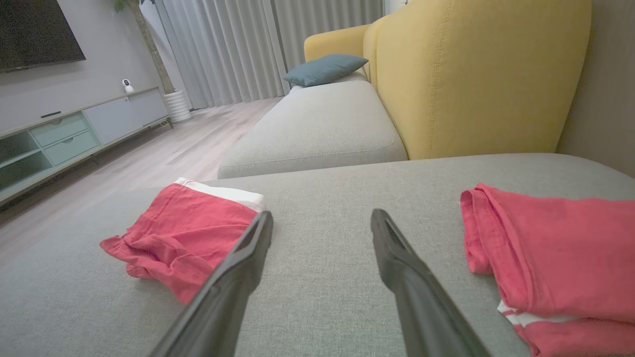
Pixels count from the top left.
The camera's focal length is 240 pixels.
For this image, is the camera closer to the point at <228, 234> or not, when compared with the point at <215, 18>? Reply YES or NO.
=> YES
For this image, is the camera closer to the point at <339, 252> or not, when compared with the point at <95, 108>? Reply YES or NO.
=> YES
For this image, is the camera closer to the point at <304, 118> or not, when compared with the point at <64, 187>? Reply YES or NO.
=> YES
